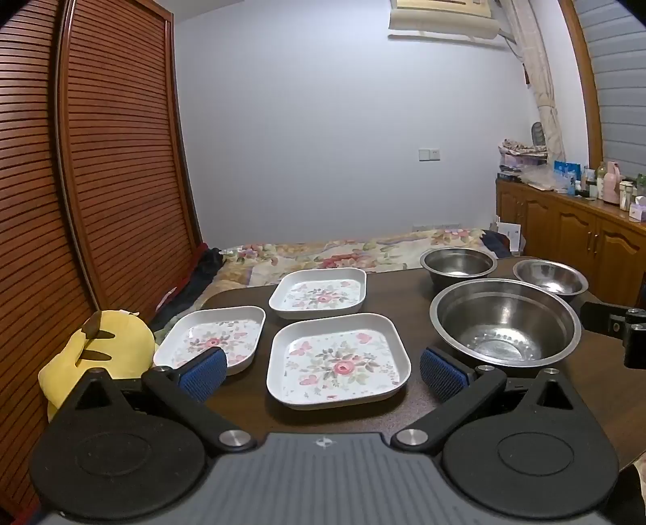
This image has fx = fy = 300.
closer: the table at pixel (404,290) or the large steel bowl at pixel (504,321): large steel bowl
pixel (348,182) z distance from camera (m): 2.1
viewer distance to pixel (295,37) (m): 1.6
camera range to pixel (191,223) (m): 1.3
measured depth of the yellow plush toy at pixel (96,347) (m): 0.5
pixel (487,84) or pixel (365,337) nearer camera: pixel (365,337)
